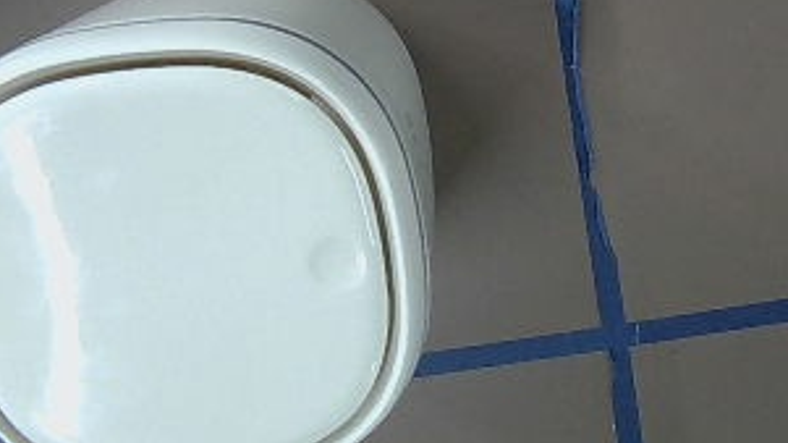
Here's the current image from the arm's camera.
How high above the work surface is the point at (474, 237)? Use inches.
0.0 inches.

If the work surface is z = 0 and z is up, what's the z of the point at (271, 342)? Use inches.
5.3 inches.

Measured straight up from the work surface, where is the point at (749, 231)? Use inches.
0.0 inches.

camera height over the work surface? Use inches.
17.0 inches.

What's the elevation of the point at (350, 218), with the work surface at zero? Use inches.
5.3 inches.

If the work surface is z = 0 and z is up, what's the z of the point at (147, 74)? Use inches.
5.3 inches.

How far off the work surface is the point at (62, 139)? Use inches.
5.4 inches.

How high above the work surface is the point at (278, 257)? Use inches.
5.3 inches.

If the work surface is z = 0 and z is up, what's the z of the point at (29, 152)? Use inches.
5.4 inches.

